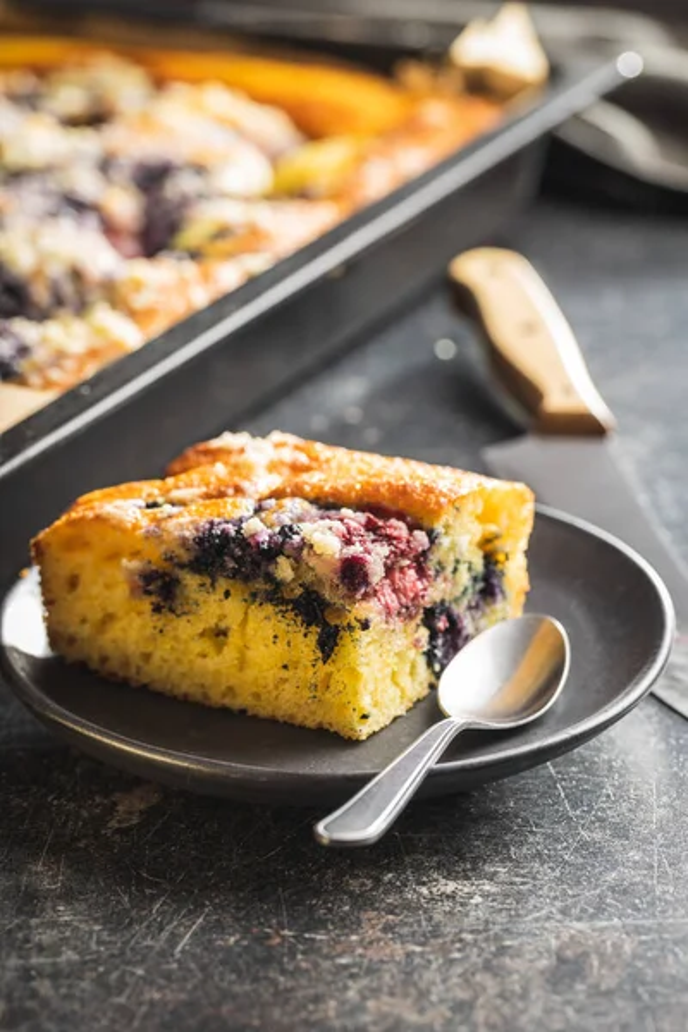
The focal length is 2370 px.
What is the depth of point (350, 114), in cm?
91.9
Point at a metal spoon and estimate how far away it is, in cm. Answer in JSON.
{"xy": [465, 700], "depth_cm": 52.7}
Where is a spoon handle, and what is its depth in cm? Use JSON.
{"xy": [387, 792], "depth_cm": 47.5}
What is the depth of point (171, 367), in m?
0.64
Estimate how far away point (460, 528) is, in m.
0.54
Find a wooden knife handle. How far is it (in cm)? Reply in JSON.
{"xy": [530, 343], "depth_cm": 73.3}
